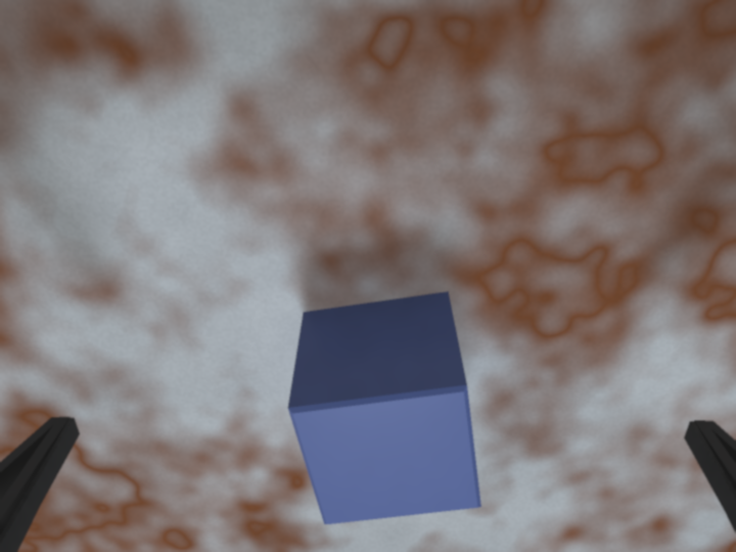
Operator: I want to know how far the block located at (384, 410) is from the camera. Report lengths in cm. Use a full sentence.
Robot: The estimated depth of the block located at (384, 410) from the camera is 10.7 centimetres.
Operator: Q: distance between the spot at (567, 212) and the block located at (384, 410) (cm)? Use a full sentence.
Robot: Going straight from the spot at (567, 212) to the block located at (384, 410) covers 5.2 centimetres.
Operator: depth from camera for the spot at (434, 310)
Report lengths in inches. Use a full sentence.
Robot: The distance between the lens and the spot at (434, 310) is 4.9 inches.
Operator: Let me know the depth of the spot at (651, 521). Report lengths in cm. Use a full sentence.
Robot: The depth of the spot at (651, 521) is 16.8 centimetres.
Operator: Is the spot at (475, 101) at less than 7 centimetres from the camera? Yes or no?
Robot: No.
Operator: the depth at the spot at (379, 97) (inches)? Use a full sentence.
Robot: Measured from the camera, the spot at (379, 97) is 4.4 inches away.
